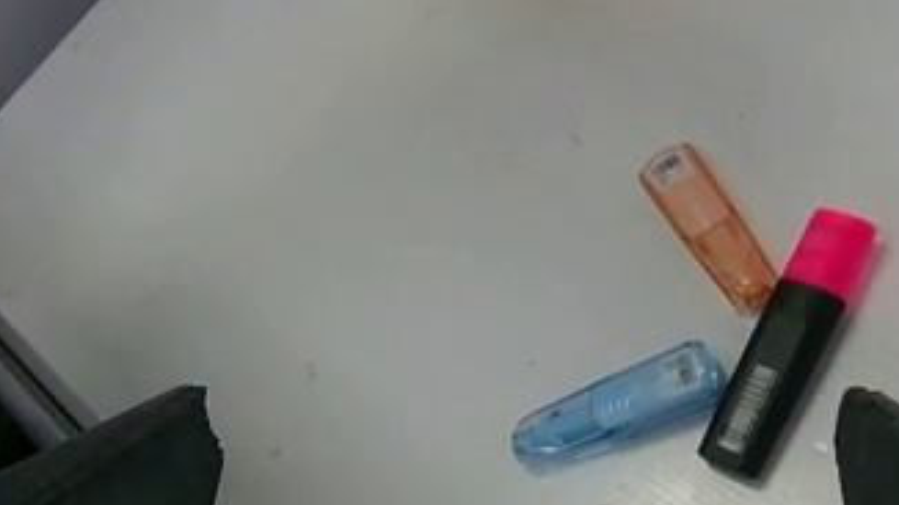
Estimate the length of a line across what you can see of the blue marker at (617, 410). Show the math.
Real size ≈ 8.6 cm
Edges: (514, 452), (722, 369)
Size in pixels = √((722 - 514)² + (452 - 369)²) = 224 px
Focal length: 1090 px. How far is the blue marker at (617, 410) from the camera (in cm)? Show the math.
Depth = focal length · real size / size in pixels = 1090 · 8.6 / 224 = 41.8 cm
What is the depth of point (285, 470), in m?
0.472
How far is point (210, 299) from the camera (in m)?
0.547
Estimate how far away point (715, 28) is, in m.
0.494
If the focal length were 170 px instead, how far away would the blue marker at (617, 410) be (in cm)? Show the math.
Depth = focal length · real size / size in pixels = 170 · 8.6 / 224 = 6.5 cm
